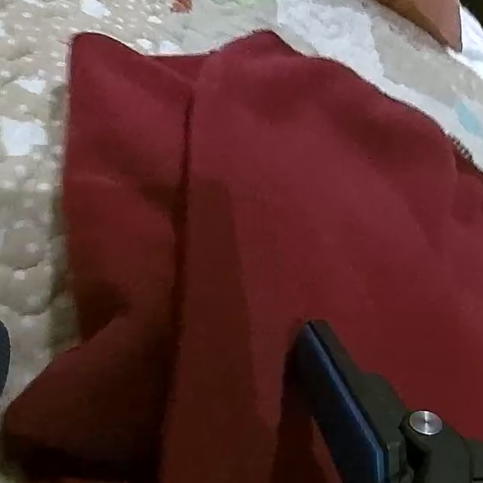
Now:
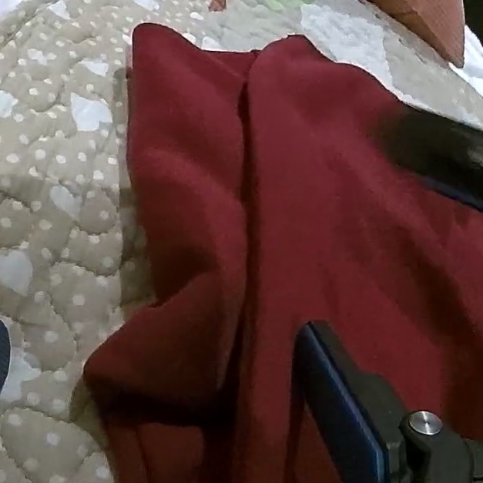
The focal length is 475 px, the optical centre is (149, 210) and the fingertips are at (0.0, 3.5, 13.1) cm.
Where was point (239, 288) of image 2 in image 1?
[162, 325]
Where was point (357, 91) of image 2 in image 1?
[327, 86]
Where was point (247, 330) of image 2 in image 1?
[169, 373]
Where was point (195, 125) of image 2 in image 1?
[125, 141]
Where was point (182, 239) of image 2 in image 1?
[101, 273]
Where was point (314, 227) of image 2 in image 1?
[265, 242]
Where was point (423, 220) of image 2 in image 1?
[409, 220]
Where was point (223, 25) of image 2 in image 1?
[186, 26]
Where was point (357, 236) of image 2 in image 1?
[325, 245]
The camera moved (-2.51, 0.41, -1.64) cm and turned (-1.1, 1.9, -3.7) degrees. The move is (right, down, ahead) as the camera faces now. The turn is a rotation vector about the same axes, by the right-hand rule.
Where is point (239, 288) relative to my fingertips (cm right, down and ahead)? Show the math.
In image 1: (162, 325)
Lens distortion: small
With the camera's turn undone = (162, 325) rotated by (1.1, -1.9, 3.7) degrees = (139, 315)
Parallax in x = 139 - 239 = -100 px
Pixels from centre = 139 - 149 = -10 px
Depth = (focal length × move right - pixels from centre × move ahead) / parallax = (475 × (-2.51) - (-10) × (-1.64)) / (-100) = (-1192.25 - 16.4) / (-100) = -1208.65 / (-100) = 12.1 cm
Right of the camera = (x - centre x) × depth / focal length = (239 - 149) × 12.1 / 475 = 2.3 cm
Down from the camera = (y - centre y) × depth / focal length = (288 - 210) × 12.1 / 475 = 2.0 cm
From the fingertips = (right, down, depth) - fingertips = (2.3, 2.0, 12.1) - (0.0, 3.5, 13.1) = (2.3, -1.5, -1.0) cm
Is that point where the fingertips would close? maybe
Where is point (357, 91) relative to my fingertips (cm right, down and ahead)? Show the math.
In image 1: (327, 86)
Lens distortion: too large to triangulate
Depth by eye ≈ 20.9 cm
Right of the camera ≈ 10.0 cm
Down from the camera ≈ -5.8 cm
From the fingertips = (right, down, depth) - fingertips = (10.0, -5.8, 20.9) - (0.0, 3.5, 13.1) = (10.0, -9.3, 7.8) cm
Is that point where the fingertips would close? no
